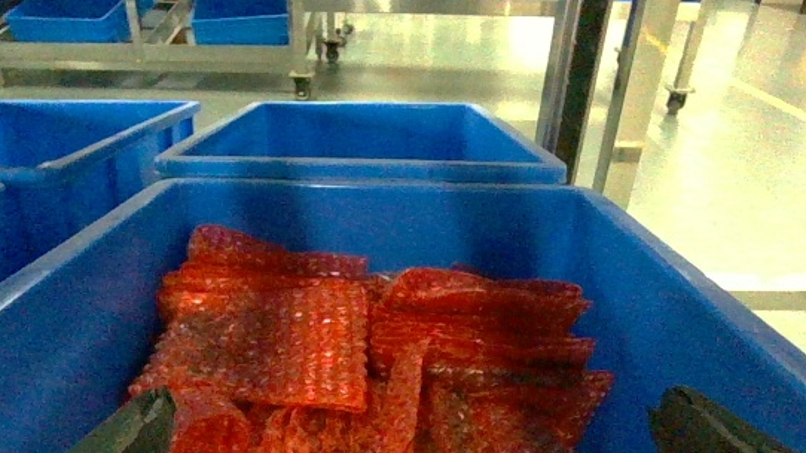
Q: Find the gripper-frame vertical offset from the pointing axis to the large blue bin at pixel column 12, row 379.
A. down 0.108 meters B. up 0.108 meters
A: A. down 0.108 meters
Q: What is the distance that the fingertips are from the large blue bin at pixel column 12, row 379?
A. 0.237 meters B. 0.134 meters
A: A. 0.237 meters
